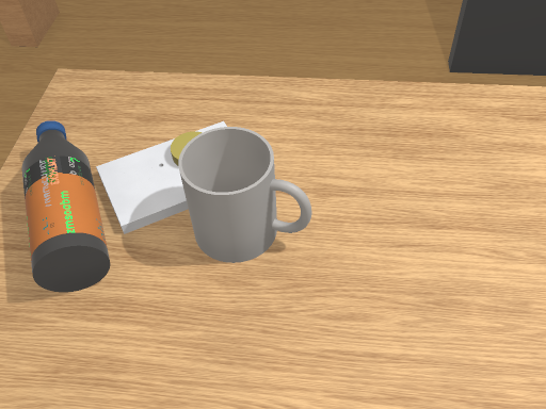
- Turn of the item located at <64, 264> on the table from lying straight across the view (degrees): 70
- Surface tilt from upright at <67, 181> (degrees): 64
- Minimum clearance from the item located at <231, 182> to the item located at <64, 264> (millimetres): 80
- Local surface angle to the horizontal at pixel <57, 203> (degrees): 4
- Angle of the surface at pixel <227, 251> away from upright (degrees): 0
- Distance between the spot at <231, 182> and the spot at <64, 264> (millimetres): 177
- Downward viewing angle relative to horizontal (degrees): 50
